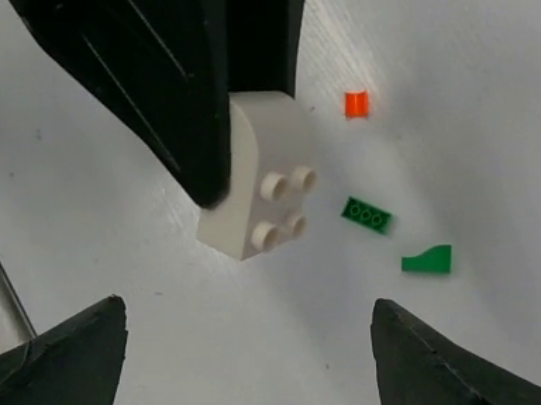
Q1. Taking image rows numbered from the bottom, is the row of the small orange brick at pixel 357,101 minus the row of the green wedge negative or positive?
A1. positive

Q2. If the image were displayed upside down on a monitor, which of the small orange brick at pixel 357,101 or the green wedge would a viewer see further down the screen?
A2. the small orange brick

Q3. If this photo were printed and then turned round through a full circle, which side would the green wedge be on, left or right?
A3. right

